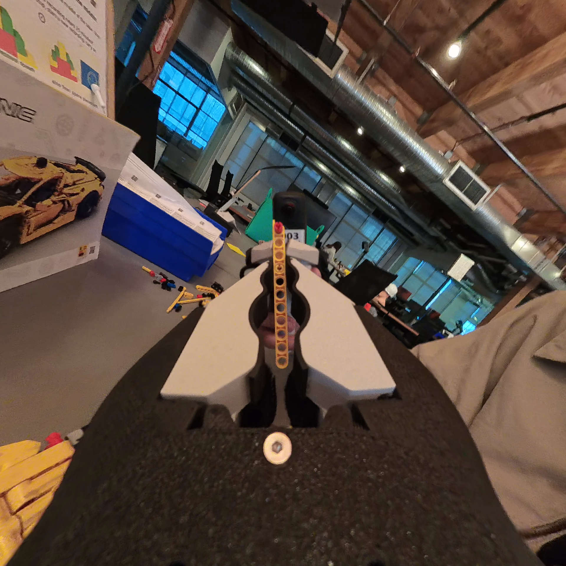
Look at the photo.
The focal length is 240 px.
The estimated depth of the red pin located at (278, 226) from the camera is 0.130 m.
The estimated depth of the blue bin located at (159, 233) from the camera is 0.434 m.
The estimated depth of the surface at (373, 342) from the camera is 0.079 m.
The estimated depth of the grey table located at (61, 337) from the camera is 0.229 m.
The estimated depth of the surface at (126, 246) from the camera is 0.442 m.
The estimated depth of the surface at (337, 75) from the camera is 2.917 m.
